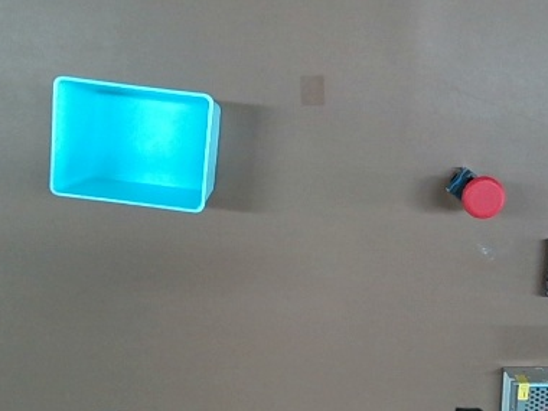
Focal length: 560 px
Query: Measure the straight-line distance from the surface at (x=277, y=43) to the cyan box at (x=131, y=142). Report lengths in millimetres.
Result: Roughly 180 mm.
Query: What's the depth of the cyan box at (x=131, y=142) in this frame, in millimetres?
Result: Roughly 591 mm.
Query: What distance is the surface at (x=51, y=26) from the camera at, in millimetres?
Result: Roughly 581 mm.
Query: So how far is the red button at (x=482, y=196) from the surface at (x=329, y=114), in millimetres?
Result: Roughly 174 mm.
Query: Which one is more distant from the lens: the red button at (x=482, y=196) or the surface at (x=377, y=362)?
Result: The surface at (x=377, y=362).
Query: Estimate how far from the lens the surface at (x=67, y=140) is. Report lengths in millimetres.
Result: Roughly 544 mm.
